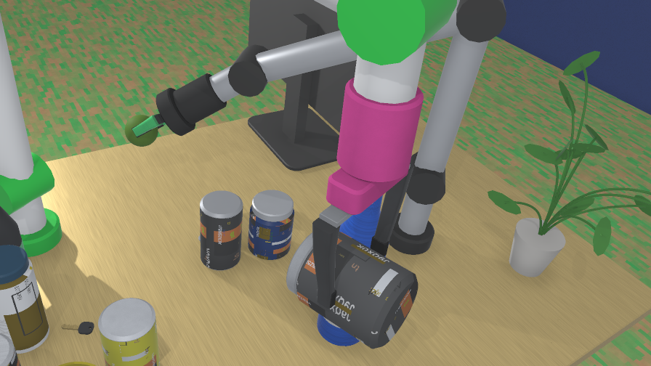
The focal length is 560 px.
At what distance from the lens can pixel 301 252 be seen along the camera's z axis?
1.951 feet

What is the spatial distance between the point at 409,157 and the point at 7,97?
0.566 m

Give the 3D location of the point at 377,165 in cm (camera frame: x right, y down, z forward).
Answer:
(4.4, -1.5, 47.3)

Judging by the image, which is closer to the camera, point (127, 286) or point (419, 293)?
point (127, 286)

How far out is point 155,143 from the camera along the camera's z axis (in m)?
1.177

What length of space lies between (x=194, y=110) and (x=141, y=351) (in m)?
0.427

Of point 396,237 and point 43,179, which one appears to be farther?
point 396,237

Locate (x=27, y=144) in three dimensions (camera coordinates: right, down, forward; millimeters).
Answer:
(-431, -55, 809)

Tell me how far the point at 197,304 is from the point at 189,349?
0.082 m

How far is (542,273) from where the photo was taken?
101.0 centimetres

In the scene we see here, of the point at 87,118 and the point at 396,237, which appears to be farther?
the point at 87,118

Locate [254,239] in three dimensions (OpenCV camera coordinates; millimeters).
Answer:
(-117, 93, 926)

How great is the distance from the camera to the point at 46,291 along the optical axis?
84.1 cm

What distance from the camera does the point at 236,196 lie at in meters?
0.883

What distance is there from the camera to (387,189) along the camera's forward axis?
51.9 centimetres

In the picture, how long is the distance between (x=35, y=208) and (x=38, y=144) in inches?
71.85

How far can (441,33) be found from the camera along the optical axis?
2.577 ft

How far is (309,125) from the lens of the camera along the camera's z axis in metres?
1.293

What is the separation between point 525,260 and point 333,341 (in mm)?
381

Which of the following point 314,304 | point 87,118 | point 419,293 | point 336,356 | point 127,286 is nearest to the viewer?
point 314,304

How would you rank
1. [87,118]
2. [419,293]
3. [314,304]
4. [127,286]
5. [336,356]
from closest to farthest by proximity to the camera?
[314,304], [336,356], [127,286], [419,293], [87,118]

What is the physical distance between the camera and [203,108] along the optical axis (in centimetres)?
95.2

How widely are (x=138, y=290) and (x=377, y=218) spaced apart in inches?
15.98
